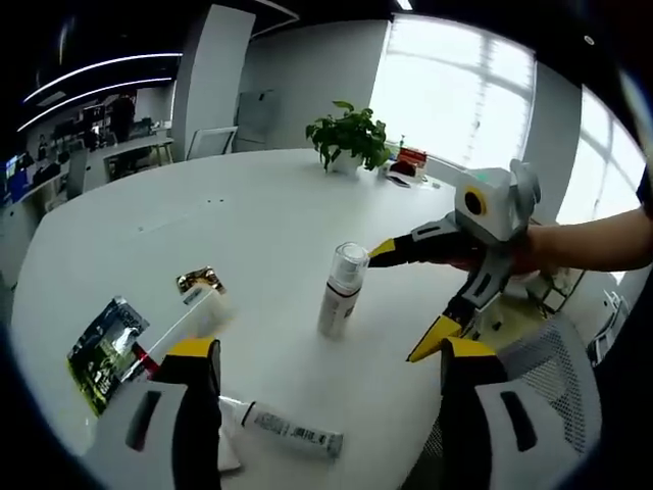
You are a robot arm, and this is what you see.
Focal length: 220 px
Input: I want to know how far pixel <289, 103> is from the camera.
(A) 100.9 inches
(B) 14.5 inches
(C) 52.8 inches
(D) 27.7 inches
Output: A
Input: Find which of pixel <419, 268> and pixel <281, 332> lies farther from the camera.
(A) pixel <281, 332>
(B) pixel <419, 268>
Output: B
Input: depth of pixel <330, 218>
(A) 38.3 inches
(B) 20.8 inches
Output: B
Input: What's the camera depth reading for pixel <221, 121>?
(A) 88.2 inches
(B) 181.2 inches
(C) 42.9 inches
Output: A
Input: At what distance from the camera does pixel <404, 275> appear?
(A) 15.2 inches
(B) 7.1 inches
Output: A
